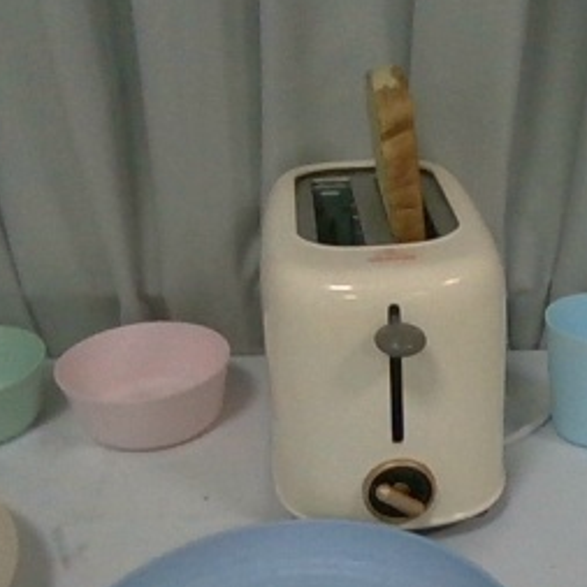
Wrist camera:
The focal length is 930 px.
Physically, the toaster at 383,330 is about 191 millimetres in length.
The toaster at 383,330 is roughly 126 millimetres across.
